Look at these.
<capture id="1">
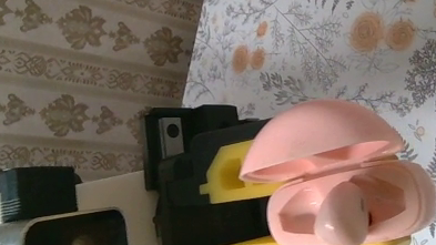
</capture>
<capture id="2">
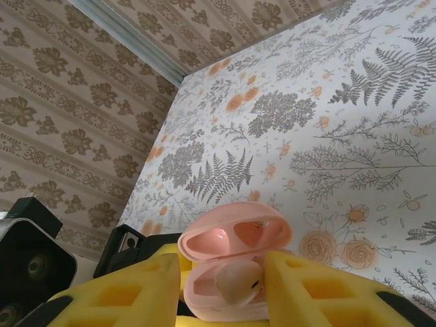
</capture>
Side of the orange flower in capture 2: right.
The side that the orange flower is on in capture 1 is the right.
